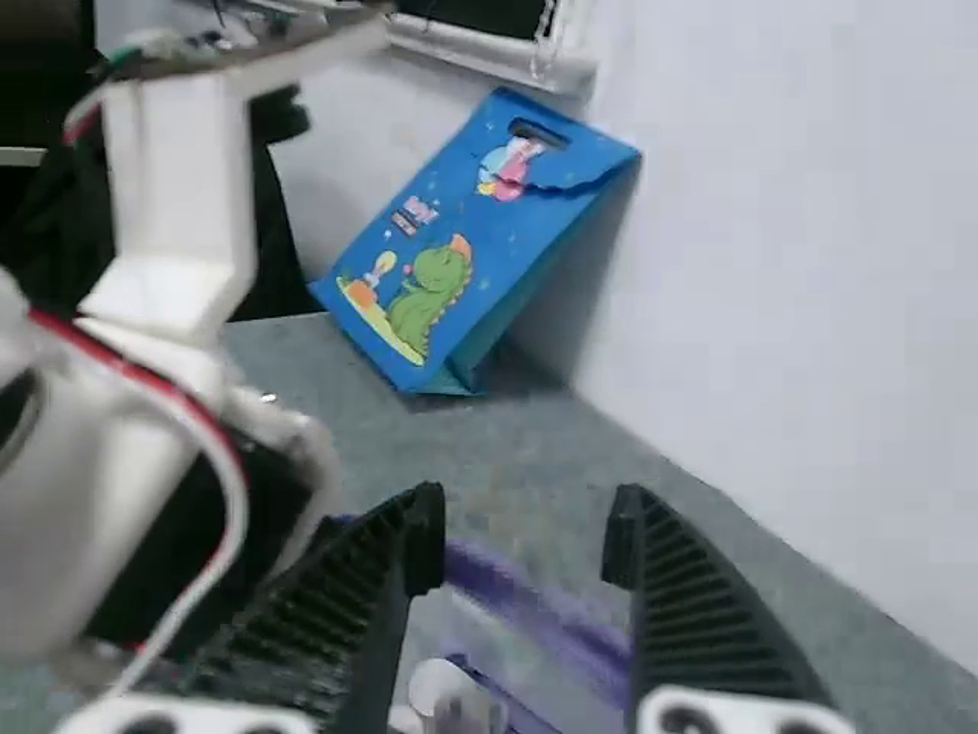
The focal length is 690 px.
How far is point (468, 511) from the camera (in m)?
0.449
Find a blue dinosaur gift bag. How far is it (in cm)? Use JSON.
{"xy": [433, 282], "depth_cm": 58.5}
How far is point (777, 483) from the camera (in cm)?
49.2
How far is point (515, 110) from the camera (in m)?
0.642
